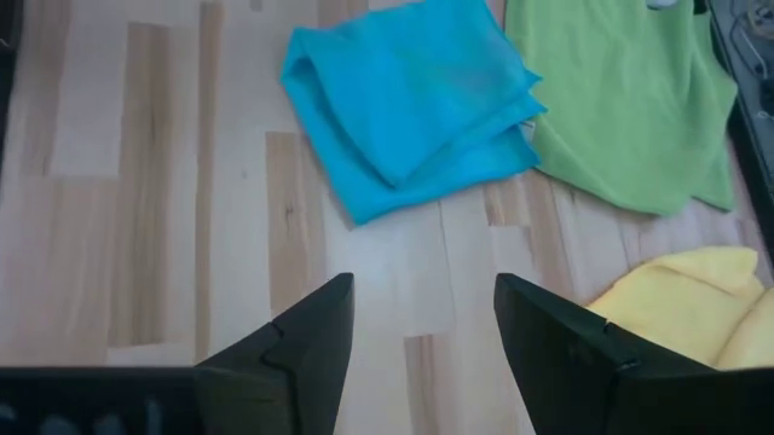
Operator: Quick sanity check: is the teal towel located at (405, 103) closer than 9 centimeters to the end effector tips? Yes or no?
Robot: No.
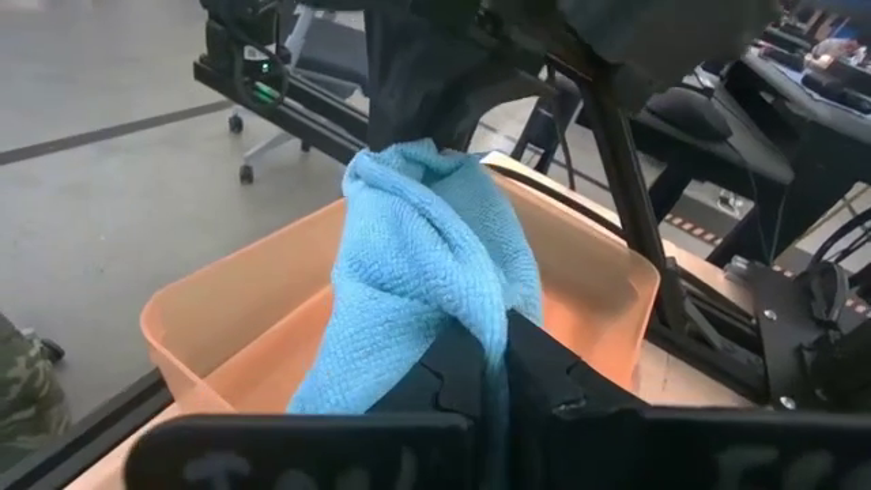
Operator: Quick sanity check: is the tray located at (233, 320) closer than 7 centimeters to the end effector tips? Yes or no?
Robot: No.
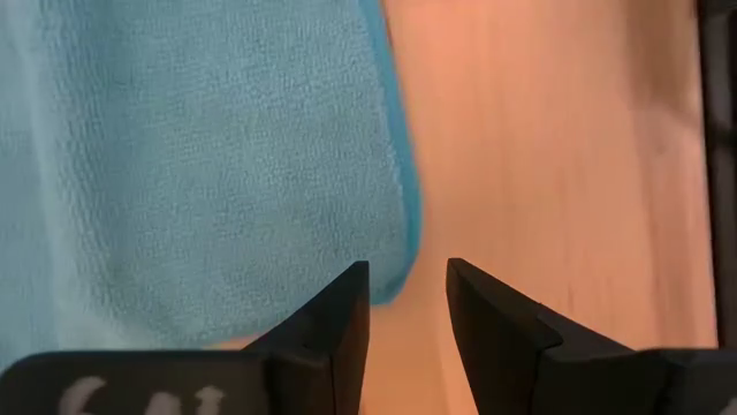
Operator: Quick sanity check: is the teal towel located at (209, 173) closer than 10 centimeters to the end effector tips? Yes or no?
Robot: Yes.
